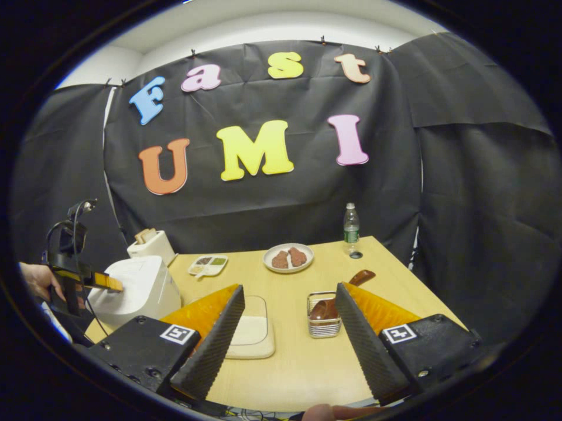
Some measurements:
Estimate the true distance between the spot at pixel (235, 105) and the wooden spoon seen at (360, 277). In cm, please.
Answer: 101.8 centimeters.
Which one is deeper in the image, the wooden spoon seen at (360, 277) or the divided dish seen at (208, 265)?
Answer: The divided dish.
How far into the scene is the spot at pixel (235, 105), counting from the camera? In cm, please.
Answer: 80.4 centimeters.
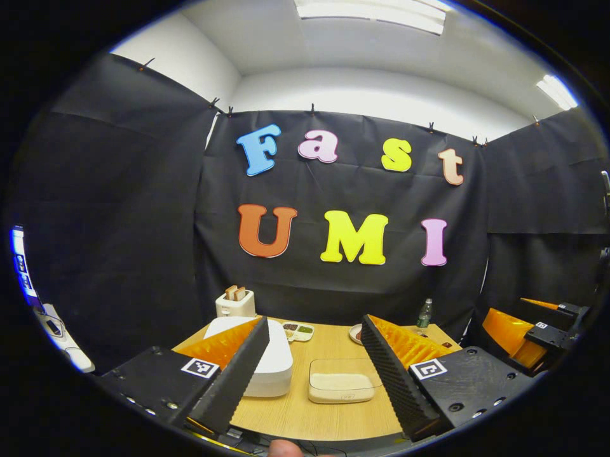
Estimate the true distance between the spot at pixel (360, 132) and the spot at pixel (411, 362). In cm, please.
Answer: 116.9 centimeters.
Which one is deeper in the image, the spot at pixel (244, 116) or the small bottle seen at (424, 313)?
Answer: The spot at pixel (244, 116).
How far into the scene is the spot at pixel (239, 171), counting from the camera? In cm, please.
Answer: 104.8 centimeters.
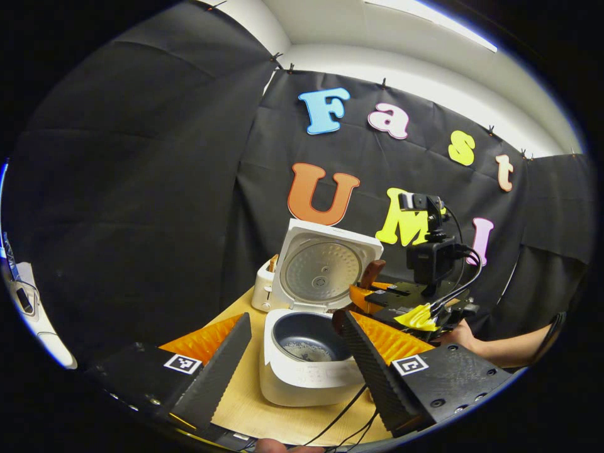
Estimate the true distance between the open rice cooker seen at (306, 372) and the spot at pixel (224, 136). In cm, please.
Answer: 89.9 centimeters.
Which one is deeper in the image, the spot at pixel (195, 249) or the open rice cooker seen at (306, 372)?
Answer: The spot at pixel (195, 249).
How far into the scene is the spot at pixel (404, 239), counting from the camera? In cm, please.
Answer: 85.2 centimeters.
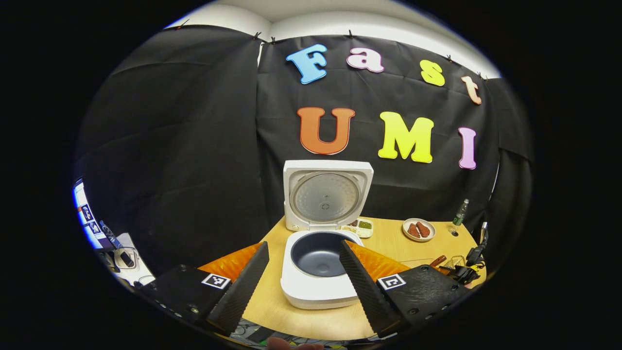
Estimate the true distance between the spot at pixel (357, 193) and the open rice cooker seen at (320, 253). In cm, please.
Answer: 25.5 centimeters.
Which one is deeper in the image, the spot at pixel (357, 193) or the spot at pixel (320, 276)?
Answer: The spot at pixel (357, 193).
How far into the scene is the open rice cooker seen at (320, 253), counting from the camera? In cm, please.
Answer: 45.0 centimeters.
